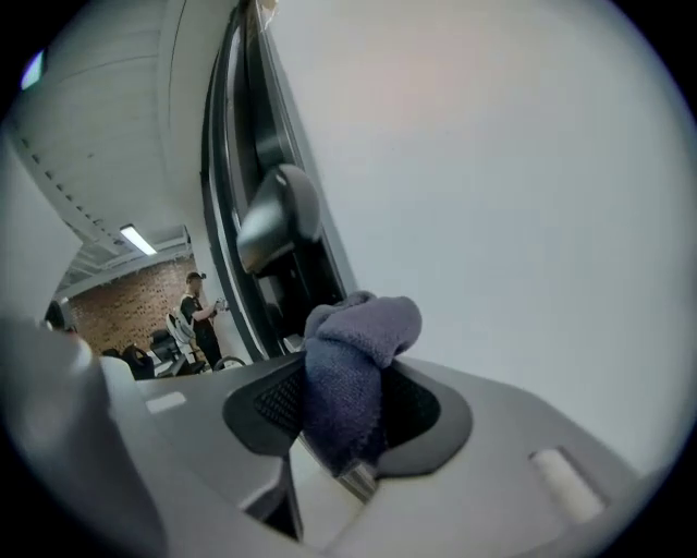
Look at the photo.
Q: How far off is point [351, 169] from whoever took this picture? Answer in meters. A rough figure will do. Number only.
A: 0.10
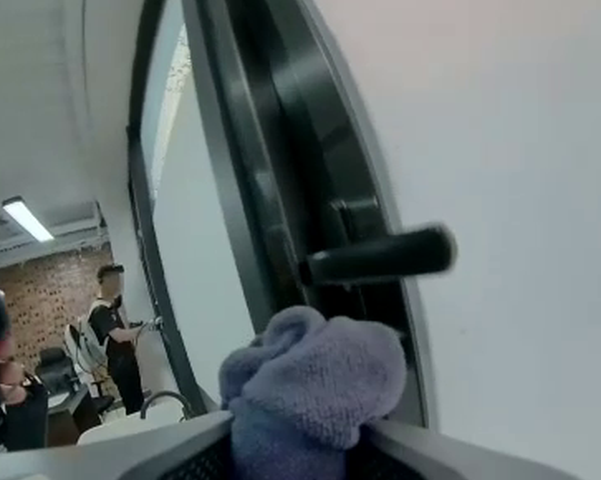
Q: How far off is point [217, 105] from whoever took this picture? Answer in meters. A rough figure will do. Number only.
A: 0.29
